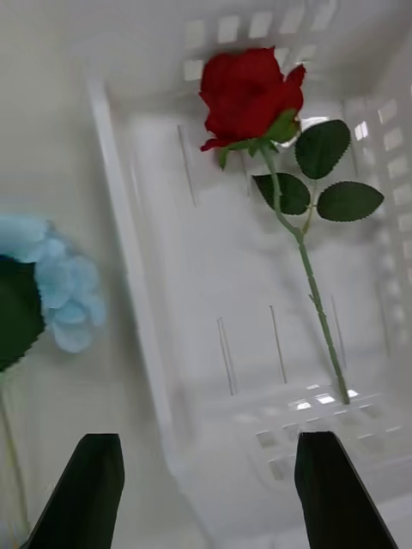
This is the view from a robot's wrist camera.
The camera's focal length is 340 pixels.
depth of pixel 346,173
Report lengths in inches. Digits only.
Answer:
12.6
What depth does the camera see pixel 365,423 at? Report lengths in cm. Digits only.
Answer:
28.9
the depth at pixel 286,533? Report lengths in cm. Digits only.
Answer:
20.1
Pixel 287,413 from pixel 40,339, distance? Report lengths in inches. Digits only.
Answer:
9.3
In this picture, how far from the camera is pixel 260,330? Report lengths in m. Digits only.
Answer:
0.312
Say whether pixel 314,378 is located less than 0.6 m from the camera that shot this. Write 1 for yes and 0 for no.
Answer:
1
